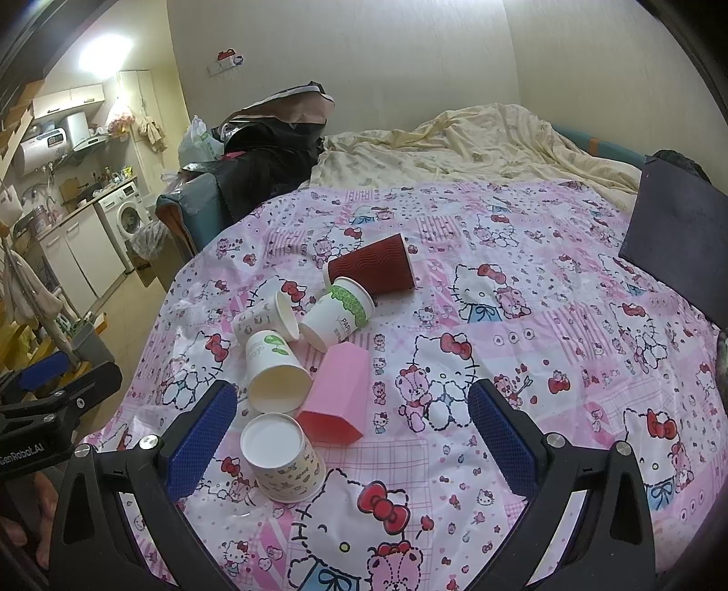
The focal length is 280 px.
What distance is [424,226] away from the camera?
0.56m

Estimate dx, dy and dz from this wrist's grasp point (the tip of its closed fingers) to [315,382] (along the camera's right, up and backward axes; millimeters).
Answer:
(-36, -40, -133)

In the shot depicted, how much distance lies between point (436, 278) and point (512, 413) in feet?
1.24

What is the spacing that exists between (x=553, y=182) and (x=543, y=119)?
738 millimetres

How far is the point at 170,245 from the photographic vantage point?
2.418 feet

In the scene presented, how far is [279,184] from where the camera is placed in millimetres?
1034

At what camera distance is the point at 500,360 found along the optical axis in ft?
0.98

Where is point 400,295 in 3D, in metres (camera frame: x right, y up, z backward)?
(0.073, 0.010, -0.418)

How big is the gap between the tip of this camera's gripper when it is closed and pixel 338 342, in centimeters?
21.6

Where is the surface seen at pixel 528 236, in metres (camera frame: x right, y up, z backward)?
(0.358, 0.135, -0.479)

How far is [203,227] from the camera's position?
0.56 metres

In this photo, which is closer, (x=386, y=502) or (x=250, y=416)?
(x=386, y=502)

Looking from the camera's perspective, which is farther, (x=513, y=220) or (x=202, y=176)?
(x=202, y=176)

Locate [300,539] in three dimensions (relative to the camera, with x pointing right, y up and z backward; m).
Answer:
(-0.044, -0.199, -0.169)

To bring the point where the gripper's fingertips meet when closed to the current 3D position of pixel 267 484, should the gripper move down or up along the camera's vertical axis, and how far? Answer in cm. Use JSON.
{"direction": "down", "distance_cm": 11.5}

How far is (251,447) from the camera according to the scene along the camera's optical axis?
19.1 cm

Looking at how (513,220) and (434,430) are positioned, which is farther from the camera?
(513,220)

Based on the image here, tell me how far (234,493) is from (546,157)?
1468mm

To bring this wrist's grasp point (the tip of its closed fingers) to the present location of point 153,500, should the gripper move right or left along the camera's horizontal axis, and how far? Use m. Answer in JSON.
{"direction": "left", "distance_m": 0.049}

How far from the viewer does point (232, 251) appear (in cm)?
53.6

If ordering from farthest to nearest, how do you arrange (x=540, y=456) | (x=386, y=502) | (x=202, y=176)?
(x=202, y=176), (x=386, y=502), (x=540, y=456)

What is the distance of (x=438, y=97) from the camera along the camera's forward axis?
121.7 cm

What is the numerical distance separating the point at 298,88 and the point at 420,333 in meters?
1.12

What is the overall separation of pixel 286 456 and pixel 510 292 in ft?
1.21

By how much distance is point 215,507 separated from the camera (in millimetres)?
195

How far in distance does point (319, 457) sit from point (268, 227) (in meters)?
0.52

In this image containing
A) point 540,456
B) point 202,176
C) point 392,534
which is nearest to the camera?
point 540,456
